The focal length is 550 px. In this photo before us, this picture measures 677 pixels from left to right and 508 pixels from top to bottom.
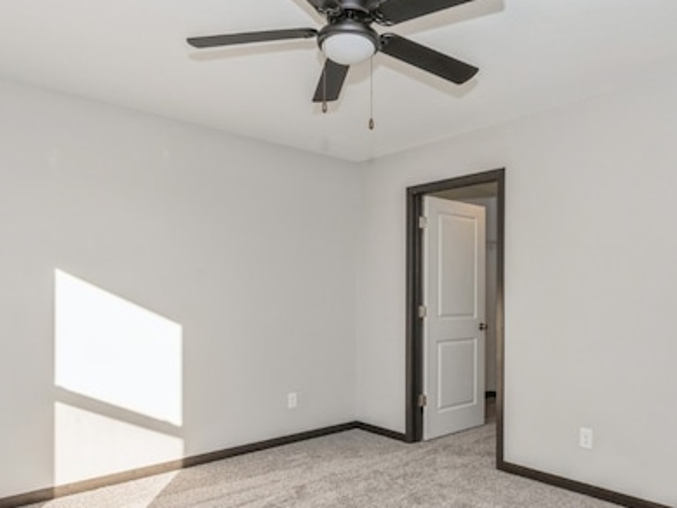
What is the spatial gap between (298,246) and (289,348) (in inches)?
32.5

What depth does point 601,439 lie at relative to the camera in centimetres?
306

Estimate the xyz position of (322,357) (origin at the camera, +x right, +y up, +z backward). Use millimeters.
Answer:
(-122, -877, -4597)

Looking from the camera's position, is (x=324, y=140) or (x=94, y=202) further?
(x=324, y=140)

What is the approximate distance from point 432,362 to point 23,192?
120 inches

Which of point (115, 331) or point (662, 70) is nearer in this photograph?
point (662, 70)

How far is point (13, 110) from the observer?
3.27m

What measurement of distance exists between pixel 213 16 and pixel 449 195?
11.1 ft

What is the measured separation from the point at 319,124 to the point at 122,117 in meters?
1.25

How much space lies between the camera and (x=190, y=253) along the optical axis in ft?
12.8

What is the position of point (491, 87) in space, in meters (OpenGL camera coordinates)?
(0.88, 0.94, -3.16)

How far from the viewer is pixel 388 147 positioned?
449 centimetres

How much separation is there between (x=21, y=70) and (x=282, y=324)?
7.57ft

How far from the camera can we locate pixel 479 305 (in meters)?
4.86

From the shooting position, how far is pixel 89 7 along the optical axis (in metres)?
2.45

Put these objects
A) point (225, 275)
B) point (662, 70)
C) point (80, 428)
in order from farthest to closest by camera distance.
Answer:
point (225, 275)
point (80, 428)
point (662, 70)

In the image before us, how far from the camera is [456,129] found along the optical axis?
3960 millimetres

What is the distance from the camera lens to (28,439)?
319cm

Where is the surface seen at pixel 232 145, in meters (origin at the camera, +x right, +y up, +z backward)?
(-0.76, 0.78, -4.16)

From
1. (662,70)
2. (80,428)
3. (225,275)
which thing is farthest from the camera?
(225,275)

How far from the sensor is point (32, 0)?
2415 millimetres

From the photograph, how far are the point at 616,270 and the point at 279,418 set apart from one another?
2.67 m

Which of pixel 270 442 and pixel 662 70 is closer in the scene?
pixel 662 70
